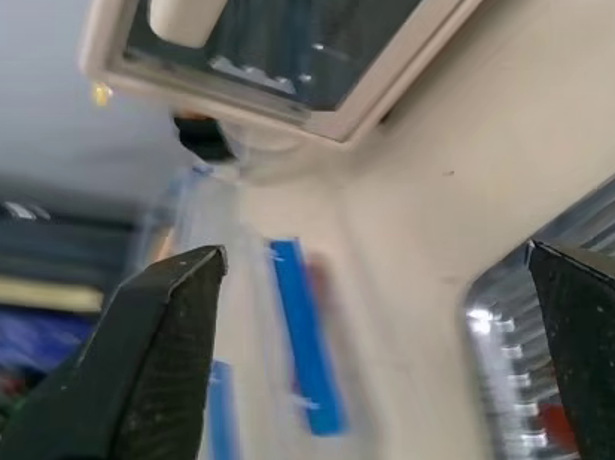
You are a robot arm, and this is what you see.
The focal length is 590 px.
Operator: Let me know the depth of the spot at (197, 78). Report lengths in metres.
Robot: 0.354 m
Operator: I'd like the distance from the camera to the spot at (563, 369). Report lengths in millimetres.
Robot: 88 mm
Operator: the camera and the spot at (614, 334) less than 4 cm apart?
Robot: No
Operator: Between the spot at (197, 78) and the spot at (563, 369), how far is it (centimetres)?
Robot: 30.6 cm
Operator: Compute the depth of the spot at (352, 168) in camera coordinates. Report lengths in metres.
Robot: 0.456 m
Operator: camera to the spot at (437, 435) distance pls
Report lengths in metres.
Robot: 0.293 m
